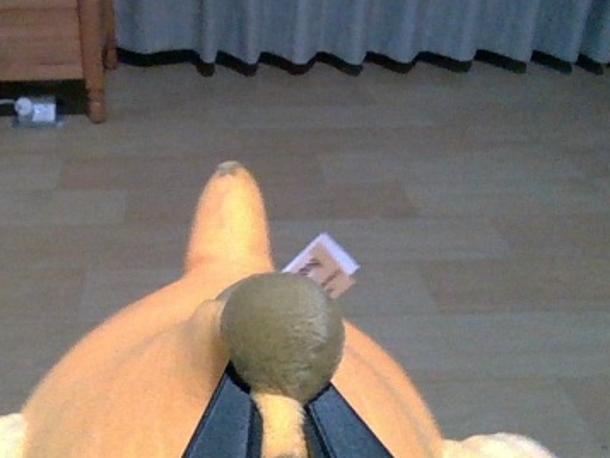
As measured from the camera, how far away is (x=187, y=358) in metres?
0.104

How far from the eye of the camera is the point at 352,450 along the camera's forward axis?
8.1 cm

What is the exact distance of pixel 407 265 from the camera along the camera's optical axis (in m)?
1.131

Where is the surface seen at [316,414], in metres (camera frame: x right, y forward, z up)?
(0.001, 0.087, -0.023)

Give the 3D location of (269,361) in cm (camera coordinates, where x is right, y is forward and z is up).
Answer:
(-0.5, 9.1, -1.8)

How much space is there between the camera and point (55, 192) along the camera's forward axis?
1.184 meters

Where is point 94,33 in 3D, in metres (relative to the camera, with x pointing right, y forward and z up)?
(-0.415, 1.299, 0.388)

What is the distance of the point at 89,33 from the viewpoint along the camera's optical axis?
4.247ft

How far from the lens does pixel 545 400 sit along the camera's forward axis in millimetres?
904

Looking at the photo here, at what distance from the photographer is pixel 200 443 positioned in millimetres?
79

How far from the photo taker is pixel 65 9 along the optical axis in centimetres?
126.8

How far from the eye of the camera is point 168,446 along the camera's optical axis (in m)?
0.093
